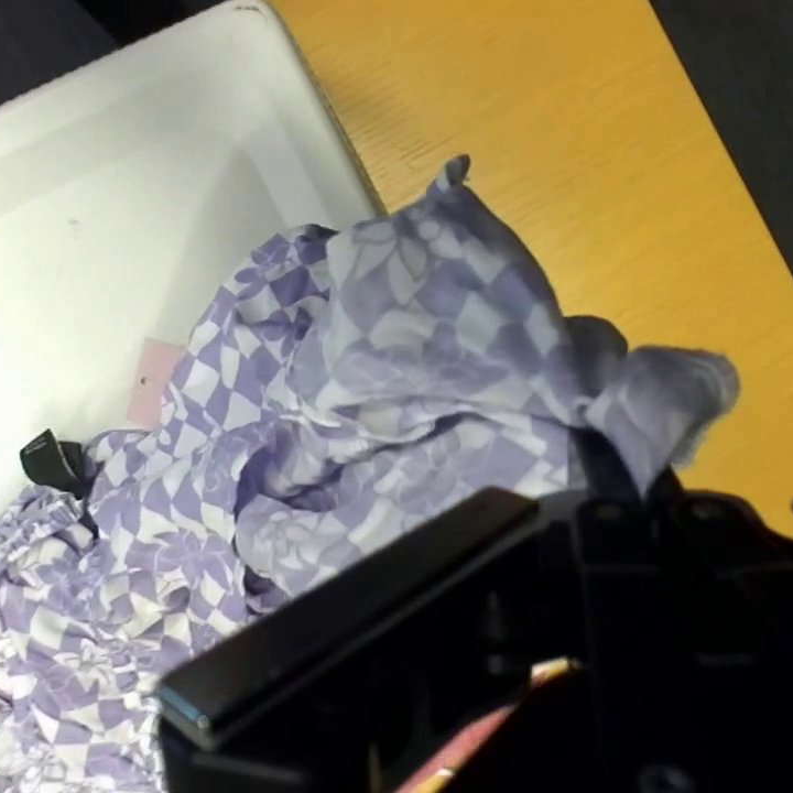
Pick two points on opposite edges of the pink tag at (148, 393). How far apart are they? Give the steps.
Real size: about 4.2 cm
Edges: (138, 424), (165, 343)
Size in pixels = sqrt((165 - 138)^2 + (424 - 343)^2) = 85 px
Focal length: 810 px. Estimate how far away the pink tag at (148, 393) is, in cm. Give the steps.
Distance from the camera = focal length * real size / size in pixels = 810 * 4.2 / 85 = 40.0 cm
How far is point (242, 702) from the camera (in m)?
0.084
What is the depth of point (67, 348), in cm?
38.6
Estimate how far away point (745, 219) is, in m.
0.566
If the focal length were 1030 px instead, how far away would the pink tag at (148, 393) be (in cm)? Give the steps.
Distance from the camera = focal length * real size / size in pixels = 1030 * 4.2 / 85 = 50.9 cm
